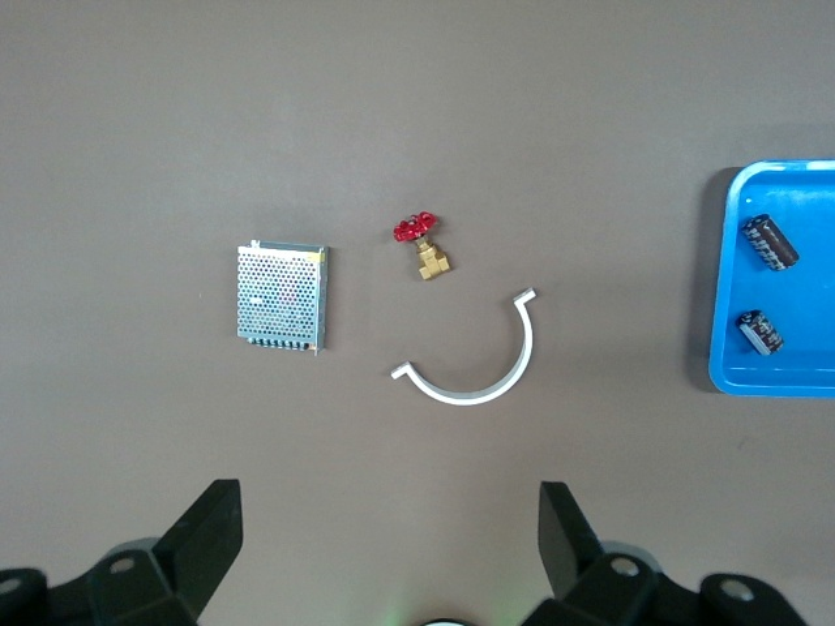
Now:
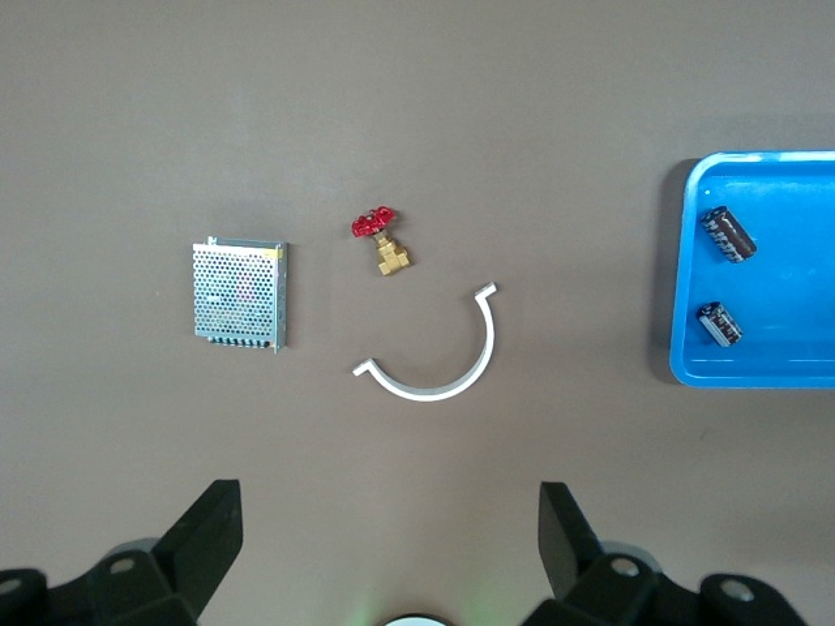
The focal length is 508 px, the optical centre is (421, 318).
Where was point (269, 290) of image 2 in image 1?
[311, 292]
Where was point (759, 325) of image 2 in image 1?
[800, 334]
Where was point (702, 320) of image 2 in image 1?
[742, 328]
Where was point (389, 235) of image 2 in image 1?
[430, 240]
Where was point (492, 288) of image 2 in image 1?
[531, 294]
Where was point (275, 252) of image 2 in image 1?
[318, 255]
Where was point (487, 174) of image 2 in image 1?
[528, 181]
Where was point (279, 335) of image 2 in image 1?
[320, 338]
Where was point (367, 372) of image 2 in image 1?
[405, 375]
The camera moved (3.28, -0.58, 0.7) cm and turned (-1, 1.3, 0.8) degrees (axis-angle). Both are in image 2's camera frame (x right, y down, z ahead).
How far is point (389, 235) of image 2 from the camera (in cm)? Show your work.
Match in image 1: (430, 240)
Lens distortion: small
Corrected for the turn = (430, 240) rotated by (1, -1.3, -0.8) degrees = (417, 231)
Disparity in x = 417 − 389 = 28 px
Pixels from centre = 417 − 421 = -4 px
Depth = (focal length × move right − pixels from centre × move ahead) ÷ disparity = (508 × 3.28 − (-4) × 0.7) ÷ 28 = (1666.24 − (-2.8)) ÷ 28 = 1669.04 ÷ 28 = 59.6 cm
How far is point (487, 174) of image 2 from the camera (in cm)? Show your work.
Match in image 1: (528, 181)
Lens distortion: small
Corrected for the turn = (528, 181) rotated by (1, -1.3, -0.8) degrees = (515, 171)
Disparity in x = 515 − 487 = 28 px
Pixels from centre = 515 − 421 = 94 px
Depth = (focal length × move right − pixels from centre × move ahead) ÷ disparity = (508 × 3.28 − 94 × 0.7) ÷ 28 = (1666.24 − 65.8) ÷ 28 = 1600.44 ÷ 28 = 57.2 cm
